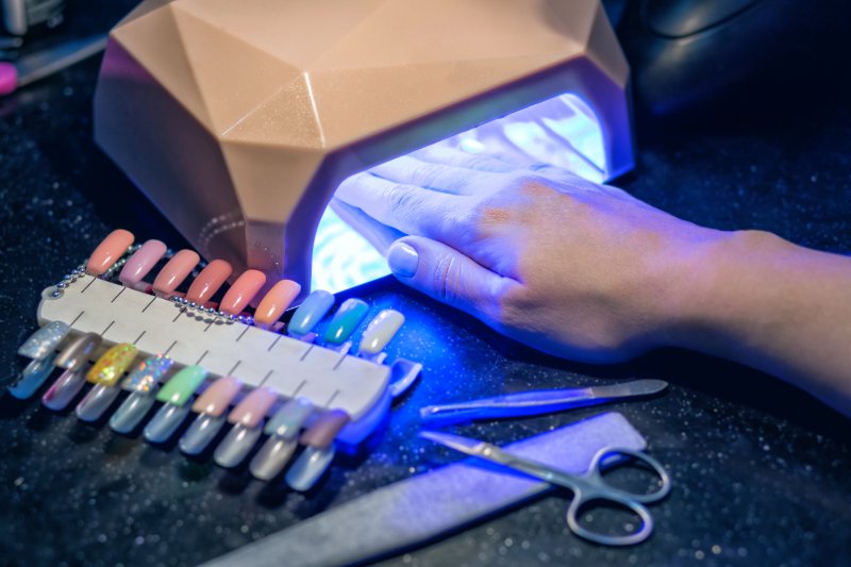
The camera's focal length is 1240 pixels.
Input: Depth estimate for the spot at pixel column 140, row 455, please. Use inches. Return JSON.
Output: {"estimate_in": 18.5}
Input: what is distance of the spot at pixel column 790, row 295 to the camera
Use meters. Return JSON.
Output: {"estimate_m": 0.475}
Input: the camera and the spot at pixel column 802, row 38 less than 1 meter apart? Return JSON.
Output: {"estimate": true}
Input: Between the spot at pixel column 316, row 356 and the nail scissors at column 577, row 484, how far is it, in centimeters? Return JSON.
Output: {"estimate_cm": 11.2}
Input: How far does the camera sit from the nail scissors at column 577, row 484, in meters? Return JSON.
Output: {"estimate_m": 0.447}
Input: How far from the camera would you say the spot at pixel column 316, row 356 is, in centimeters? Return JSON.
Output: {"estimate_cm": 48.0}
